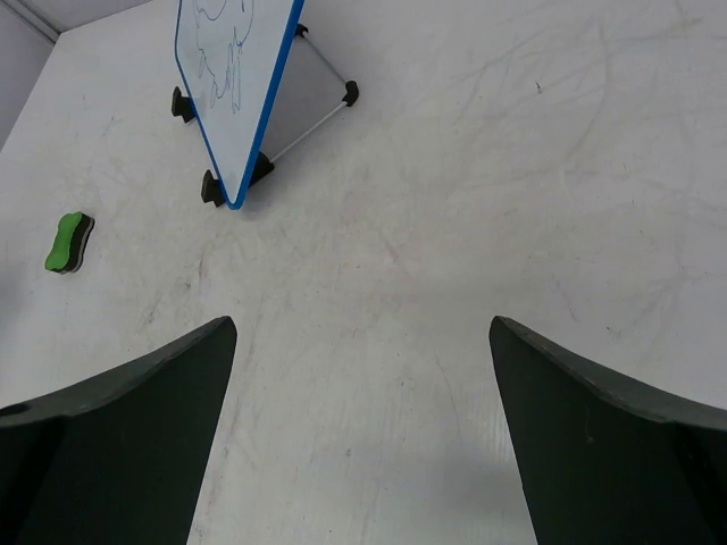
Q1. Distance from the jaw tips to the board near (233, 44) along the approach axis? Measure in centimetres.
A1. 30.6 cm

Q2. left or right of the gripper, the board?
A2. Left

